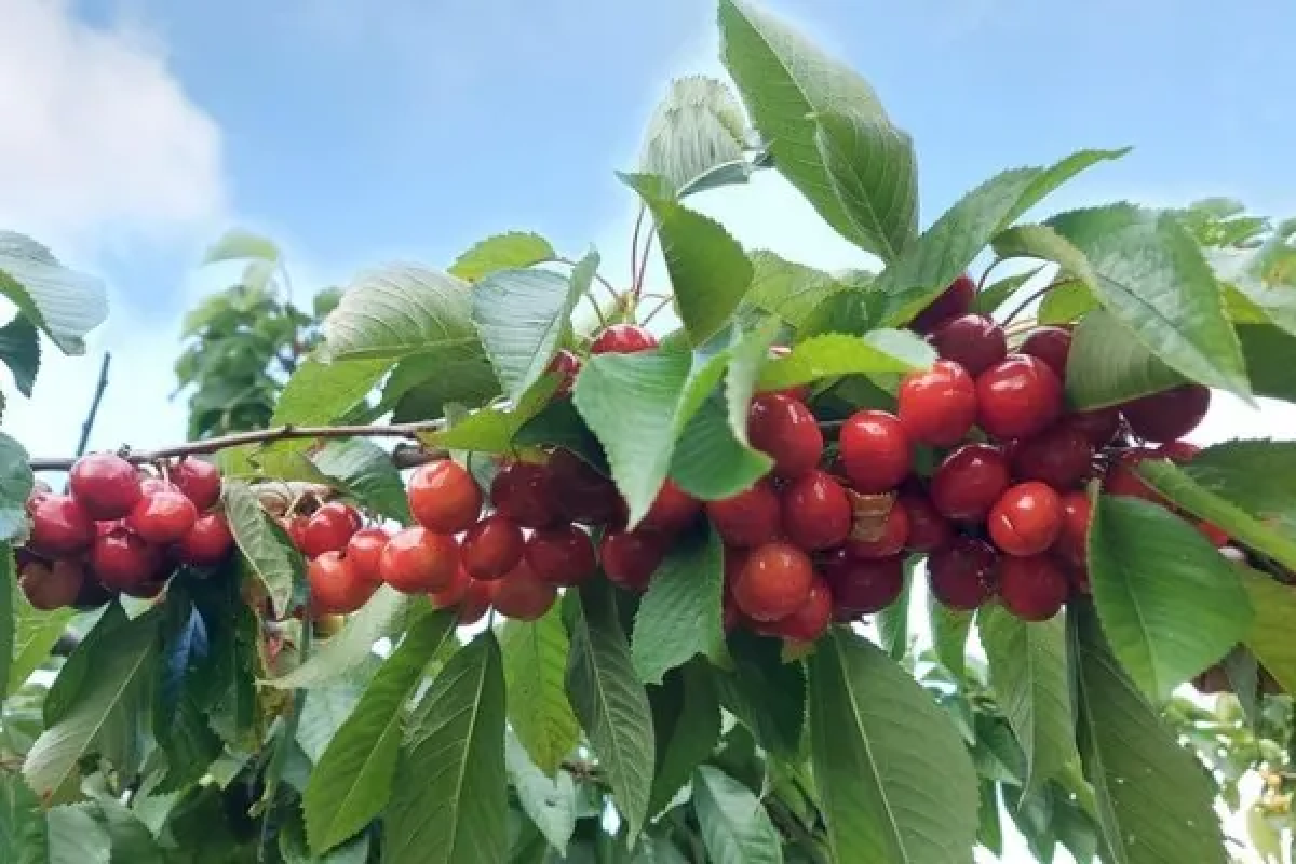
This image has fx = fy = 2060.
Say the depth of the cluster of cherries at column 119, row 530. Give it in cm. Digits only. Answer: 69.1
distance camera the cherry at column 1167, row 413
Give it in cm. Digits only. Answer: 52.8
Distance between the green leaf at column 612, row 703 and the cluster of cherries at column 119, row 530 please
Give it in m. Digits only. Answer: 0.205
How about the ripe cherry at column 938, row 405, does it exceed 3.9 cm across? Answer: Nope.
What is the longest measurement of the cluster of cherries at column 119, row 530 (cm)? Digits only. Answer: 7.1
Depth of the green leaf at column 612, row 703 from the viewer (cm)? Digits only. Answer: 57.9
